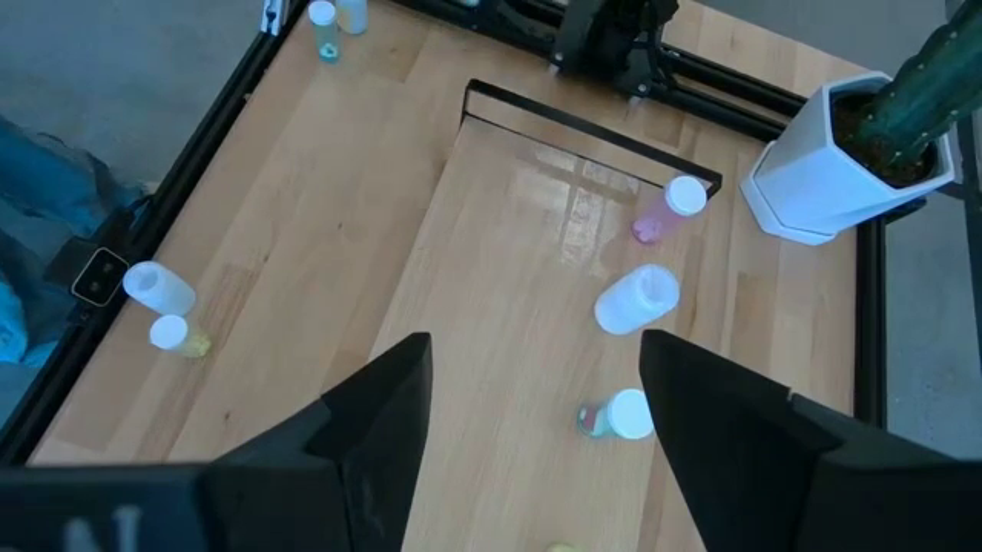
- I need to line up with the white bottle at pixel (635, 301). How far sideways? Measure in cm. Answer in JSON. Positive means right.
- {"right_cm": 7.7}
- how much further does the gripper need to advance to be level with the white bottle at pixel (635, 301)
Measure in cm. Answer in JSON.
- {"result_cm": 18.0}
